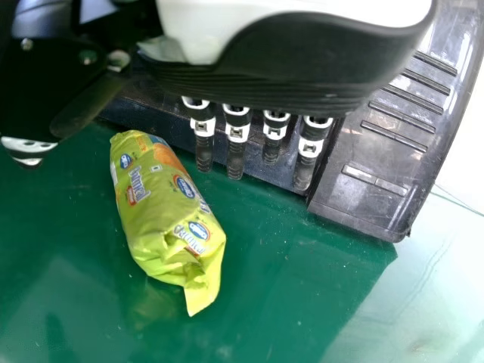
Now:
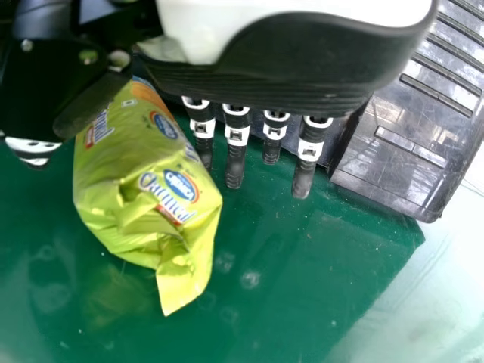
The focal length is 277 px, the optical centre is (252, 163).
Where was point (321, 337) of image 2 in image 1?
[290, 329]
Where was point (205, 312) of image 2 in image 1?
[207, 311]
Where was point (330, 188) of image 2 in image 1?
[309, 215]
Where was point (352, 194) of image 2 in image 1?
[327, 221]
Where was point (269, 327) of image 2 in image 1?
[252, 321]
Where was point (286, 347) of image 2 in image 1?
[264, 335]
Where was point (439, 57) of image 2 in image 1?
[396, 103]
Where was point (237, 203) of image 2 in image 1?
[230, 233]
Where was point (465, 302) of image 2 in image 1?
[424, 307]
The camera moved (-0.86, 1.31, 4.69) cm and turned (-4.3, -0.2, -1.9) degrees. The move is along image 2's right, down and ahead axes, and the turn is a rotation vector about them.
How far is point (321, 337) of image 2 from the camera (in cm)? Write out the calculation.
Match in image 1: (290, 329)
Lens distortion: too large to triangulate
Depth ≈ 9.3 cm
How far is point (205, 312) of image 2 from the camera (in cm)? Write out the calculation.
Match in image 1: (207, 311)
Lens distortion: too large to triangulate
Depth ≈ 9.1 cm
